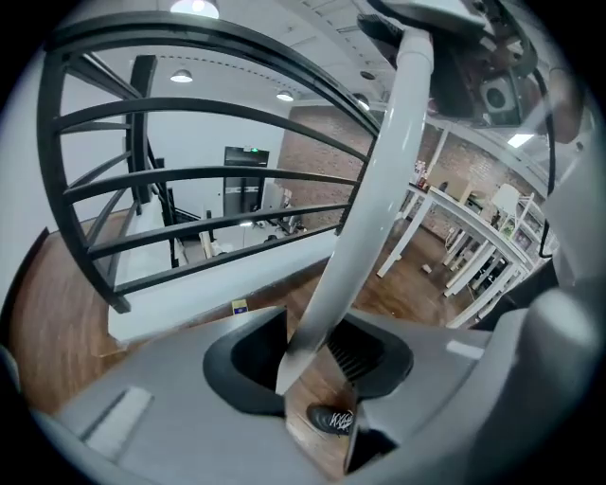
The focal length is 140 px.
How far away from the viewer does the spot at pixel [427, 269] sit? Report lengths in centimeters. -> 140.0
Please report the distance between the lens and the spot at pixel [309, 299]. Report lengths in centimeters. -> 78.6
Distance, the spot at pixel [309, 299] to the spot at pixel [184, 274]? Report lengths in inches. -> 24.8
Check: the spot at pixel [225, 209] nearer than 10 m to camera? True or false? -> True.
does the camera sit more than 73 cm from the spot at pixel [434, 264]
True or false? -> True.
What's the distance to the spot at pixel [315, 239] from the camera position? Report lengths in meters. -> 1.117
